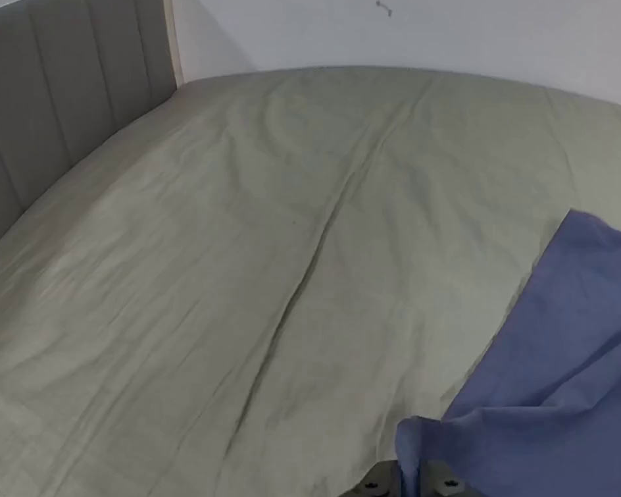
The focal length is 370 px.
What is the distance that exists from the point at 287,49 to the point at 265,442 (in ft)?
3.334

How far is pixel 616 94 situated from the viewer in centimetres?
79.8

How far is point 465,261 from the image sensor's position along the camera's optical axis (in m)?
0.311

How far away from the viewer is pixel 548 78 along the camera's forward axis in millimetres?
844

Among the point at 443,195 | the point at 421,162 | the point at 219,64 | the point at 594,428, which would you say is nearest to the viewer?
the point at 594,428

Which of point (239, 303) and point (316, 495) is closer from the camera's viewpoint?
point (316, 495)

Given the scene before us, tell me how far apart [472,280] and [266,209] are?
228 millimetres

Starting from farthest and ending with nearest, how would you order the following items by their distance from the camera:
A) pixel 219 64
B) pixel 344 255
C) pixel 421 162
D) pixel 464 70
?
pixel 219 64 → pixel 464 70 → pixel 421 162 → pixel 344 255

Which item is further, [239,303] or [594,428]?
[239,303]

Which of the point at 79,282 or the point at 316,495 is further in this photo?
the point at 79,282

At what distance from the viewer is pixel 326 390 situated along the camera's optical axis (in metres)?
0.233

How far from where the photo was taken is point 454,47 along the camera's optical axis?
0.871 metres

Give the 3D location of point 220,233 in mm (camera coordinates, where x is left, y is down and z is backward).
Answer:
(93, -17, -387)

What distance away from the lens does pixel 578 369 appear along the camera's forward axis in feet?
0.686

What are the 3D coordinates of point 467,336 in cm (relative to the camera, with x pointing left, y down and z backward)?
(-11.3, 6.3, -24.9)

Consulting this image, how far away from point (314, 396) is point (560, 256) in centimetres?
26.2

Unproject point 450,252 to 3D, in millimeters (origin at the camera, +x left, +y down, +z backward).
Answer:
(-126, 2, -322)

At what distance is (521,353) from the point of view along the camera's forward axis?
0.753ft

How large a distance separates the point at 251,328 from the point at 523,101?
29.93 inches

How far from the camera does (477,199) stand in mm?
388

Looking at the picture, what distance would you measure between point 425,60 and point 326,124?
520 mm

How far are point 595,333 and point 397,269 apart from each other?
0.177m

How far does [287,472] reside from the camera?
0.632 feet
